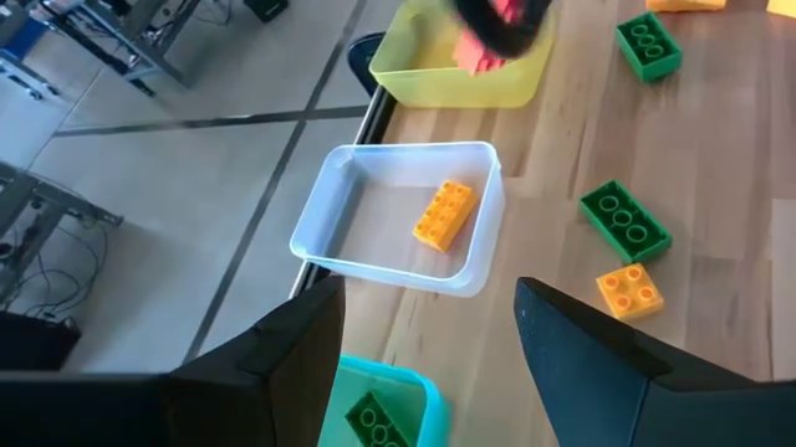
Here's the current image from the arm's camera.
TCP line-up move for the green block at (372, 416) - Left 3 cm and down 20 cm
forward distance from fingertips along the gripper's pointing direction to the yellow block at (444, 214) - 26 cm
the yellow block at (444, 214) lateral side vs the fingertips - Right
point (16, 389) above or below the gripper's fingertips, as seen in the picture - Below
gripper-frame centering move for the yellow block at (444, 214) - Right 3 cm and down 6 cm
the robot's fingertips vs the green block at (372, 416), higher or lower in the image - Higher
